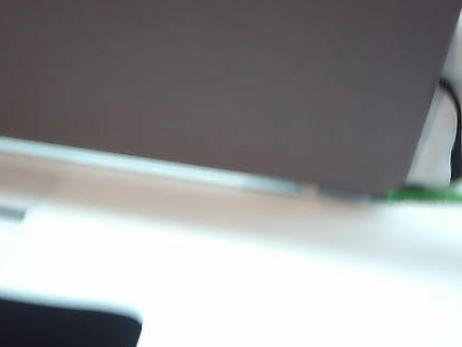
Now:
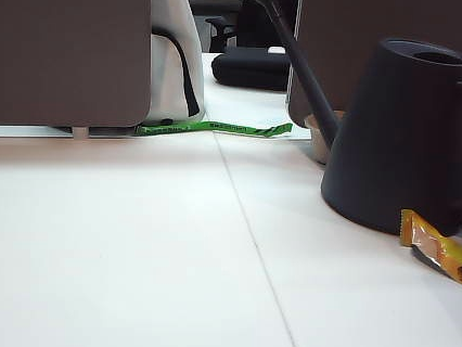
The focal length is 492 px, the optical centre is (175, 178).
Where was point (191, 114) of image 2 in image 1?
[452, 179]
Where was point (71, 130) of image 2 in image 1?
[297, 188]
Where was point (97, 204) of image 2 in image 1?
[344, 342]
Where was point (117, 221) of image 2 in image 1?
out of view
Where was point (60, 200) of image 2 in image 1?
[298, 323]
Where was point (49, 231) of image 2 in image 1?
out of view
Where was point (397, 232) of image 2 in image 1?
out of view
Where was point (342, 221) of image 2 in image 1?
out of view
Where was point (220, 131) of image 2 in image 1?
out of view
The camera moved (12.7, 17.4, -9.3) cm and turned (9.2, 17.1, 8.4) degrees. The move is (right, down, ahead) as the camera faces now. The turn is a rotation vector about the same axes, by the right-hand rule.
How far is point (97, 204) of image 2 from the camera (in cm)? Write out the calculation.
Same point in image 1: (344, 342)
Lens distortion: small
Without the rotation = (344, 342) rotated by (-9.2, -17.1, -8.4) degrees = (224, 405)
Shift in y = 405 - 204 = 201 px
Pixels from centre = 405 - 178 = 227 px
Depth = (focal length * move down - pixels from centre * move ahead) / shift = (492 * 17.4 - 227 * (-9.3)) / 201 = (8560.8 - (-2111.1)) / 201 = 10671.9 / 201 = 53.1 cm
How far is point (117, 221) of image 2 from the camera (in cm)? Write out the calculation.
Same point in image 1: out of view, so can't triangulate
Depth by eye: about 49.8 cm
